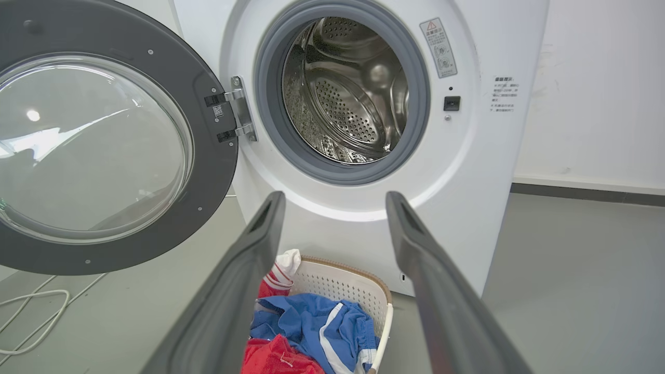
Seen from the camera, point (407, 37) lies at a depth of 14.6 in.
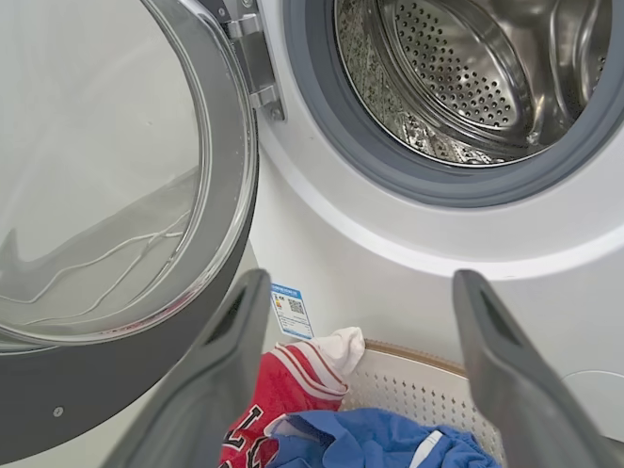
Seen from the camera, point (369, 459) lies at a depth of 20.4 in.
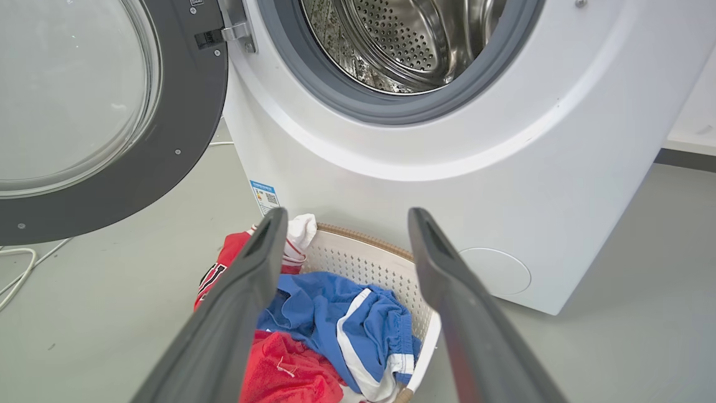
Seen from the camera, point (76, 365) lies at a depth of 20.3 in.
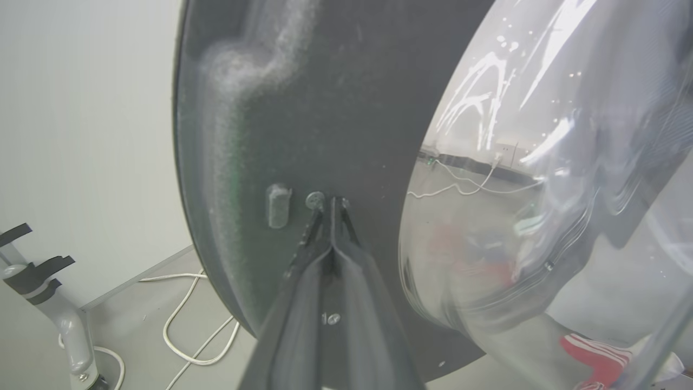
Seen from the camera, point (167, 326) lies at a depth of 25.7 in.
